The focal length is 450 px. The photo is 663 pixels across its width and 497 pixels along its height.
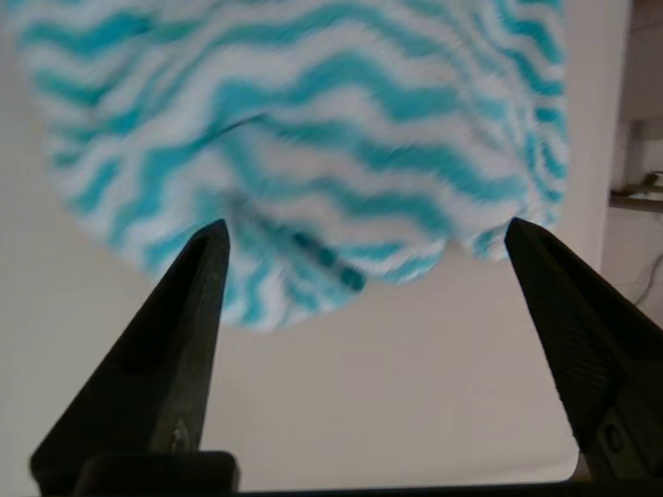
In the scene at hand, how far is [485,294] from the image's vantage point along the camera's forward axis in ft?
0.847

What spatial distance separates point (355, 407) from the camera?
0.848ft

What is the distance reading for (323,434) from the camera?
0.257 m

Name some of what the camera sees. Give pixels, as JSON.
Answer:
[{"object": "towel", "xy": [325, 117]}]

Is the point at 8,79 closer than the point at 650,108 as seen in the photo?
Yes

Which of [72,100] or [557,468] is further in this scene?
[557,468]

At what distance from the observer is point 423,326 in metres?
0.256

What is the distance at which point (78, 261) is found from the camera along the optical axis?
8.70 inches

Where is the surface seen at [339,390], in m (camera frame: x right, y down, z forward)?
(0.005, 0.081, 0.255)

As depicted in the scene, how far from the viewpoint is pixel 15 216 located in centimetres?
21.2

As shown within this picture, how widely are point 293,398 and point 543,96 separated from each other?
0.207 metres

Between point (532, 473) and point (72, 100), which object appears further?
point (532, 473)

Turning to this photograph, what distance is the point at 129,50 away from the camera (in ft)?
0.531

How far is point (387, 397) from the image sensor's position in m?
0.261

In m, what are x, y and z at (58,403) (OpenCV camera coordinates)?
(-0.142, 0.081, 0.234)

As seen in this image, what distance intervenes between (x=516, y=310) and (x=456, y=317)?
0.123 ft

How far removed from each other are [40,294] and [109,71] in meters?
0.121

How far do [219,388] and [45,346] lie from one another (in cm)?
8.9
